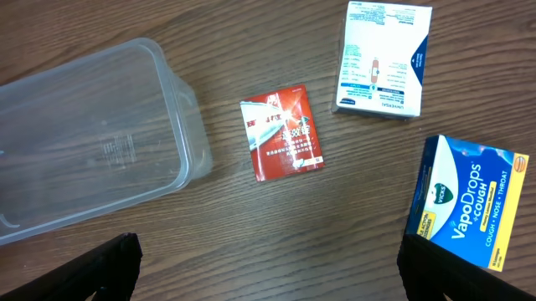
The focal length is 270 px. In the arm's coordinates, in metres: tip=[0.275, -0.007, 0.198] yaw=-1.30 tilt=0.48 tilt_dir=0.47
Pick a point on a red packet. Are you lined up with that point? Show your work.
Red packet: pixel (286, 150)
Spot straight below the gripper: (284, 188)
Error right in the picture ≈ 0.002 m
Error up in the picture ≈ 0.041 m
Picture right, in the arm's axes = (cos(yaw), sin(yaw)) = (cos(-1.30), sin(-1.30)) = (0.267, -0.964)
Picture up, in the arm's axes = (-sin(yaw), cos(yaw)) = (0.964, 0.267)
Move = error right · picture right + error up · picture up = 0.002 · (0.267, -0.964) + 0.041 · (0.964, 0.267) = (0.040, 0.009) m
Goal = tip + move = (0.275, -0.007) + (0.040, 0.009) = (0.315, 0.002) m
Length of the move = √(0.040² + 0.009²) = 0.041 m
Lined up (within 0.02 m)? 0.041 ≥ 0.02, so no
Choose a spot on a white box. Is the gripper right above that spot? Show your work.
White box: pixel (386, 28)
Spot straight below the gripper: (284, 188)
Error right in the picture ≈ 0.099 m
Error up in the picture ≈ 0.160 m
Picture right, in the arm's axes = (cos(yaw), sin(yaw)) = (cos(-1.30), sin(-1.30)) = (0.267, -0.964)
Picture up, in the arm's axes = (-sin(yaw), cos(yaw)) = (0.964, 0.267)
Move = error right · picture right + error up · picture up = 0.099 · (0.267, -0.964) + 0.160 · (0.964, 0.267) = (0.181, -0.053) m
Goal = tip + move = (0.275, -0.007) + (0.181, -0.053) = (0.456, -0.060) m
Length of the move = √(0.181² + (-0.053)²) = 0.189 m
Lined up (within 0.02 m)? 0.189 ≥ 0.02, so no
